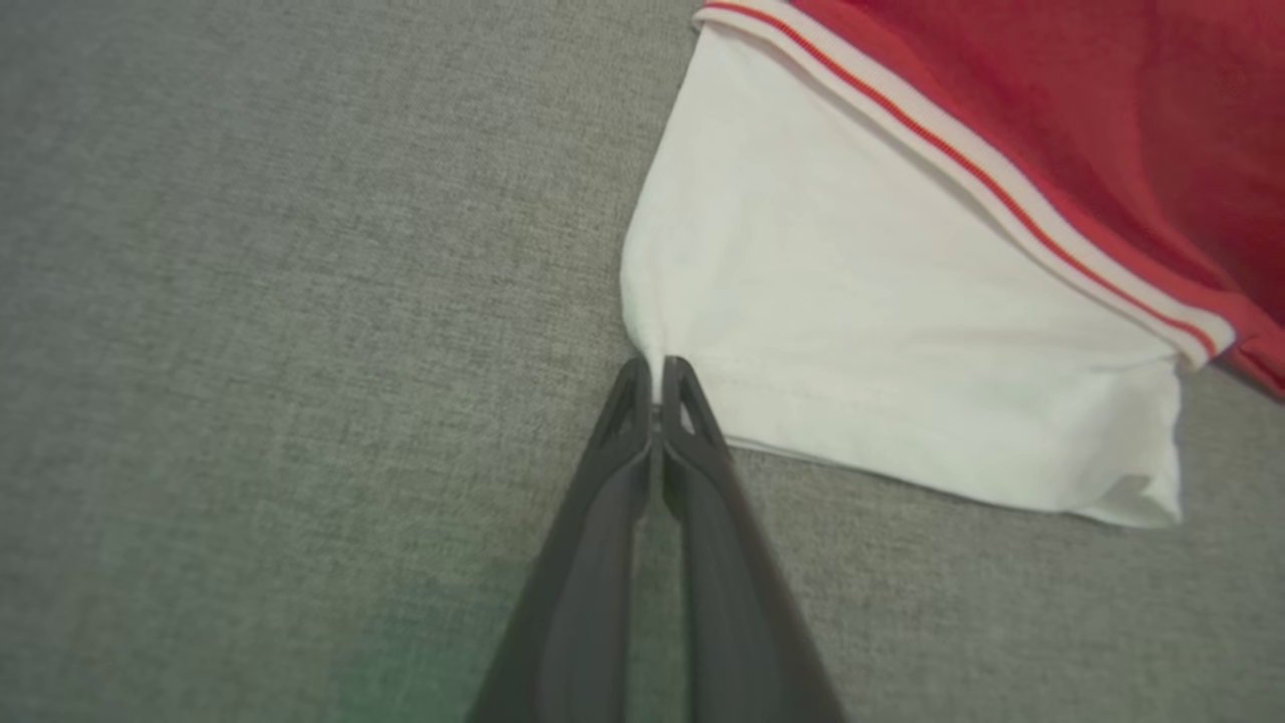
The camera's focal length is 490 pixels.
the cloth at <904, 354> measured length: 13.6 centimetres
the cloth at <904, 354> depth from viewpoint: 10.9 centimetres
